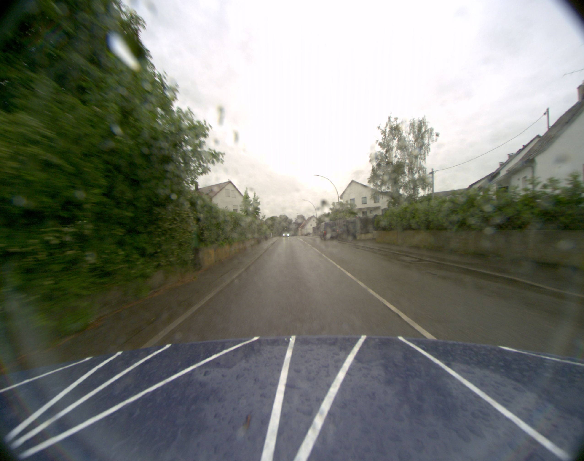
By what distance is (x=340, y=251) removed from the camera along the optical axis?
1495 cm

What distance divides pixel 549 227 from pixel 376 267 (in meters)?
5.13

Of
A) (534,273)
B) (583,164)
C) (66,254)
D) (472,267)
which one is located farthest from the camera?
(583,164)

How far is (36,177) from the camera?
3153mm

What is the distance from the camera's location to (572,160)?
12214 millimetres

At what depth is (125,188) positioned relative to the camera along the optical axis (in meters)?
4.98

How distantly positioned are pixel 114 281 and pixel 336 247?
16.3 metres

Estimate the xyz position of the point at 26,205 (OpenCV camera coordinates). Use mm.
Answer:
(-3427, -317, 2724)

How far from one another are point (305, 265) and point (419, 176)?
2087 cm

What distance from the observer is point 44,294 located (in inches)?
117

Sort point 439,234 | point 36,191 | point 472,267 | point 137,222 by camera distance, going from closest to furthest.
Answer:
point 36,191, point 137,222, point 472,267, point 439,234

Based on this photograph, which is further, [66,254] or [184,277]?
[184,277]

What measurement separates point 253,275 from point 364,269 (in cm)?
443

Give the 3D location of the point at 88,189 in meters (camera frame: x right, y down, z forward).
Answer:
(-3.37, -0.69, 3.49)

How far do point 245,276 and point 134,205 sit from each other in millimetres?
4321

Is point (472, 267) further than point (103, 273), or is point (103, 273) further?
point (472, 267)

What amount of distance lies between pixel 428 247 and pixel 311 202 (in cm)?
4560

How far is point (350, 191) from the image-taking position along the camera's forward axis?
1644 inches

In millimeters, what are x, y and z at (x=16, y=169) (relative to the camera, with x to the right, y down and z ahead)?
(-3431, -759, 2630)

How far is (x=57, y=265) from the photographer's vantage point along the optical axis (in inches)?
128

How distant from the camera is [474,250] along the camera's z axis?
8.58 meters

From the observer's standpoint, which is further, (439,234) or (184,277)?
(439,234)

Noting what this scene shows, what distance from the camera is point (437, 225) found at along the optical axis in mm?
10635
